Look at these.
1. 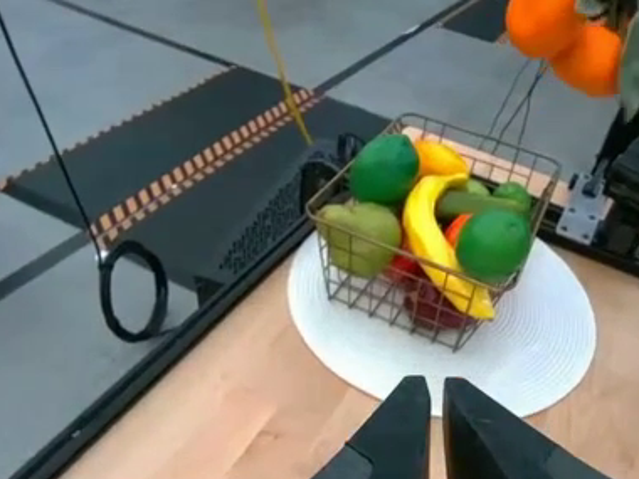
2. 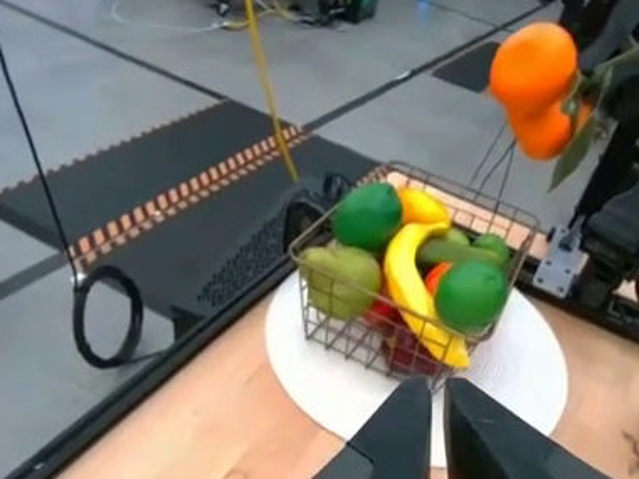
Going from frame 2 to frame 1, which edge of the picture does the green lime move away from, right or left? Left
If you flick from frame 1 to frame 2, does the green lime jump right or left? Left
